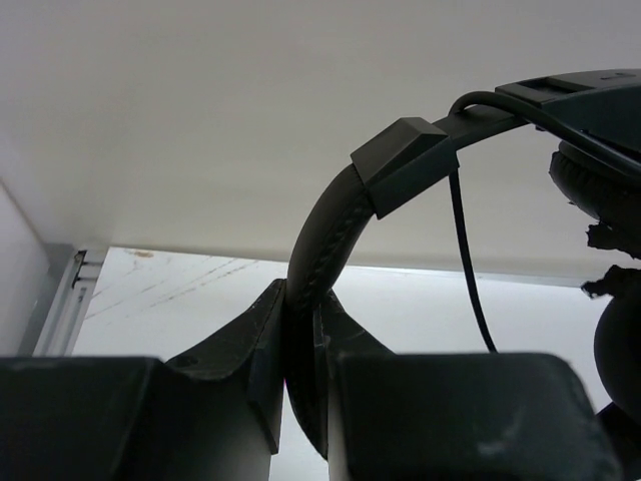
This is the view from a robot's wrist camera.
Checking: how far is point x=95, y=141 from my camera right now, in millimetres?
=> Approx. 470 mm.
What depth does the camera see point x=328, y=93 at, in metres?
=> Approx. 0.427 m.
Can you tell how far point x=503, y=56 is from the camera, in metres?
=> Approx. 0.398 m.
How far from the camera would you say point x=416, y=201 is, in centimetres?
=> Approx. 58.7 cm.
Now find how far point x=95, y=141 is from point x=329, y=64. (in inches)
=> Approx. 11.7 in.
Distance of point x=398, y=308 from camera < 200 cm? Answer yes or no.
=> Yes.
